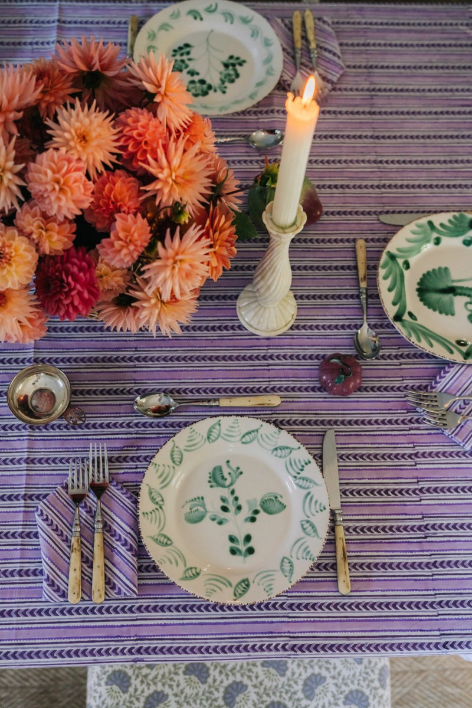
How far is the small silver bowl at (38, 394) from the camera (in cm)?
69.9
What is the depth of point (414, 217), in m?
0.832
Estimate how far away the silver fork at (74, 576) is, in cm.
64.0
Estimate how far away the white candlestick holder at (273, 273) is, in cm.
70.6
